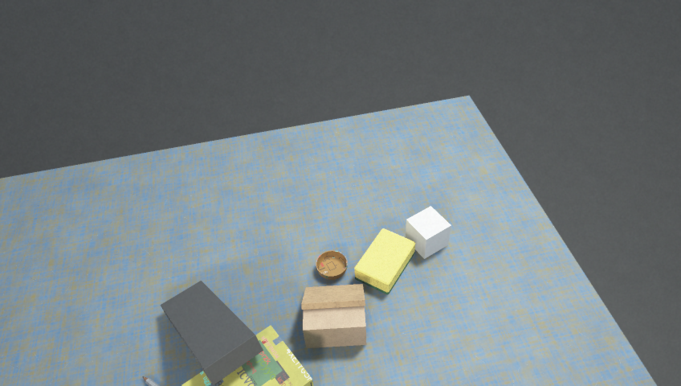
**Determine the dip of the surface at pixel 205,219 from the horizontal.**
0°

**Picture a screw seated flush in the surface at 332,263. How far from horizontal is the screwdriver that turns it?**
90°

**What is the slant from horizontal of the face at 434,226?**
0°

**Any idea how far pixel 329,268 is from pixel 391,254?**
4.4 inches

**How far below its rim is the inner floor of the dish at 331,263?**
0.6 inches

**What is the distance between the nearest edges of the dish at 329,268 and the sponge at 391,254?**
0.7 inches

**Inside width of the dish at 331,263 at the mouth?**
2.0 inches

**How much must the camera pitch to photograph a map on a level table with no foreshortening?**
43°

